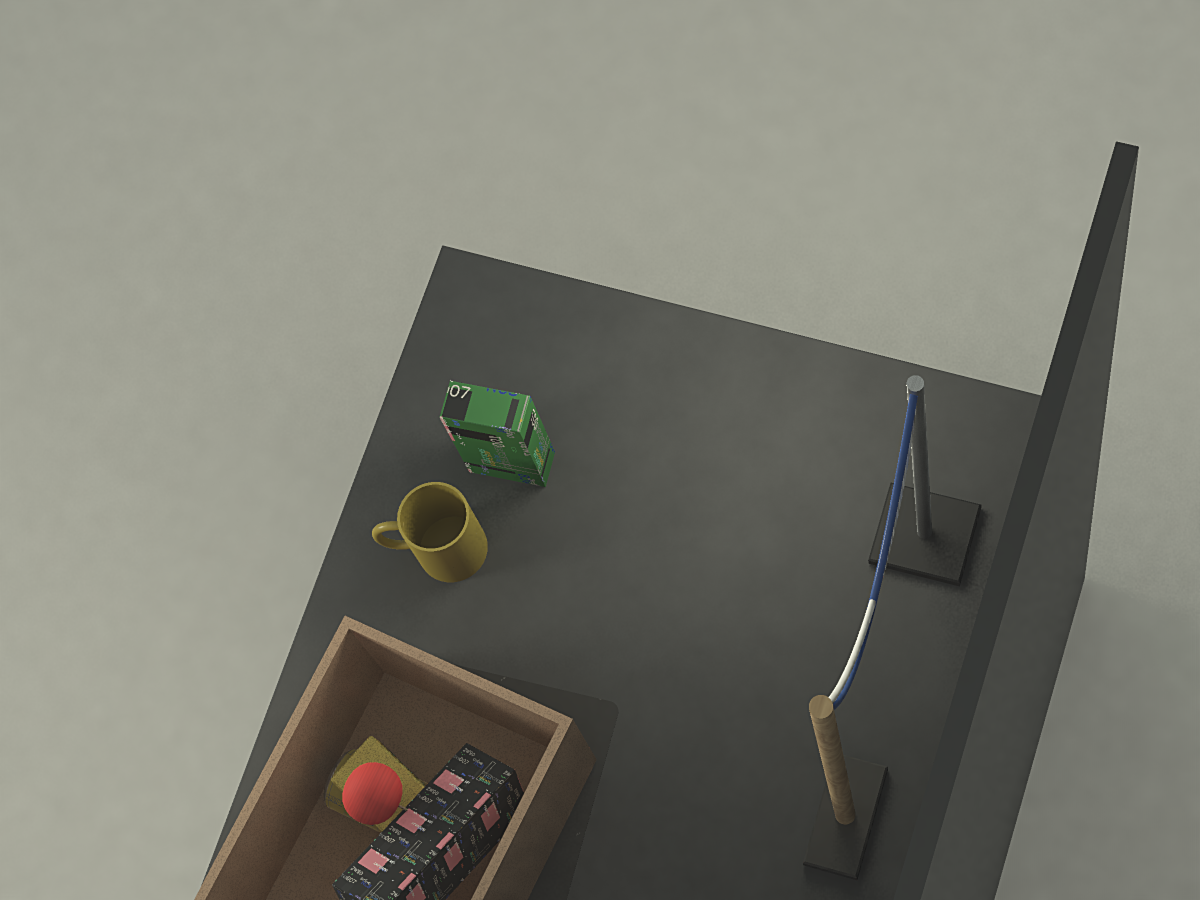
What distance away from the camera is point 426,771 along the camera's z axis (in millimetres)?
2692

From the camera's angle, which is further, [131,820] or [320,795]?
[131,820]

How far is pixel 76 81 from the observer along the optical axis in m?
3.789

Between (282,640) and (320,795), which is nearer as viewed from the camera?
(320,795)

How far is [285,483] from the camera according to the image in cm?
351.7

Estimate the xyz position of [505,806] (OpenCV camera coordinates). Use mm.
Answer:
(-94, 356, 2560)

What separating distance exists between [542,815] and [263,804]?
0.278 metres

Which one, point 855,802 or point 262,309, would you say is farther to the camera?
point 262,309

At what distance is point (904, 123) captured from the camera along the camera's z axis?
3578mm

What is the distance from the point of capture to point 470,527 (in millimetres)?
2684

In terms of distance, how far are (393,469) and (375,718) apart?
0.282 meters

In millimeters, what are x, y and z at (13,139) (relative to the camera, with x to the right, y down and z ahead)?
(-863, -457, 3769)

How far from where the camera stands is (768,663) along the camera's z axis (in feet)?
8.809

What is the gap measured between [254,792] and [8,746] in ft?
3.323

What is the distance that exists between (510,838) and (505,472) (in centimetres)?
45.7

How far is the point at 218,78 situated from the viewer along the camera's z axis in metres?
3.757

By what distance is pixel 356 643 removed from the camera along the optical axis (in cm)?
261.9
